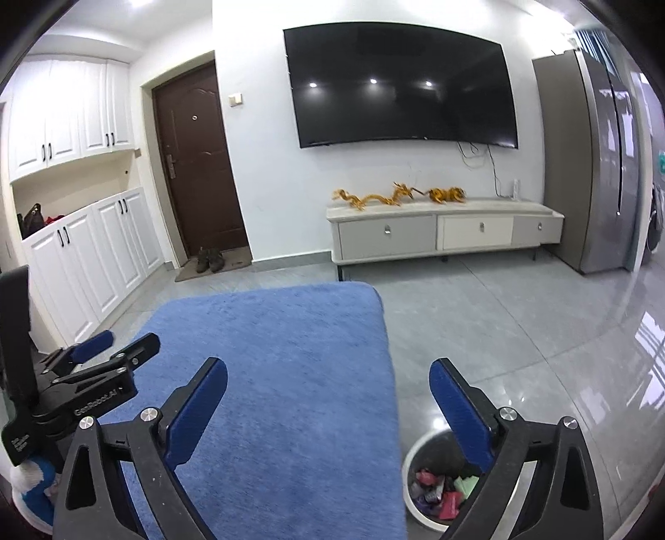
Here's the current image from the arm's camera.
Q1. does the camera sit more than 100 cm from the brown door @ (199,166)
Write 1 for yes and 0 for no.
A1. 1

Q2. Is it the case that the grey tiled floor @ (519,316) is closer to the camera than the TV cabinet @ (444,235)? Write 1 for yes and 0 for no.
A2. 1

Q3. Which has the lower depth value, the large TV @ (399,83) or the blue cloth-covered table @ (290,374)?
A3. the blue cloth-covered table

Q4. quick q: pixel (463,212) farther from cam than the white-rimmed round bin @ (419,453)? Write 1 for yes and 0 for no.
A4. 1

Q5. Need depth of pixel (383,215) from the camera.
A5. 136.1 cm

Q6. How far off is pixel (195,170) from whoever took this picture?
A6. 202.2 cm

